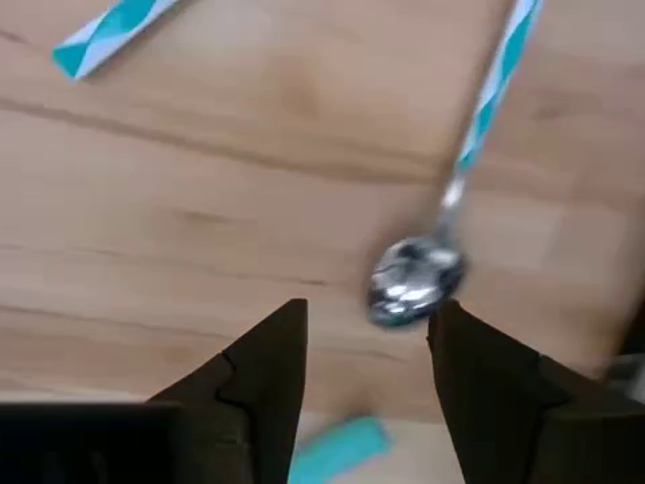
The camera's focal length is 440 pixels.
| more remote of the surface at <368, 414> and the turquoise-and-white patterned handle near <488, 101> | the surface at <368, 414> |
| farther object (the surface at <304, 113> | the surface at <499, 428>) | the surface at <304, 113> |
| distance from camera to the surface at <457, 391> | 8.6 centimeters |
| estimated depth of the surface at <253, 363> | 7.1 centimeters |
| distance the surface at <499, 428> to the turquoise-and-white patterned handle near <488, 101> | 13.0 centimeters |
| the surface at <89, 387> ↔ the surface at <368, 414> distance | 12.6 centimeters |
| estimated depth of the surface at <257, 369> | 6.9 centimeters |
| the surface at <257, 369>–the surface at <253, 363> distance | 0.2 centimeters |
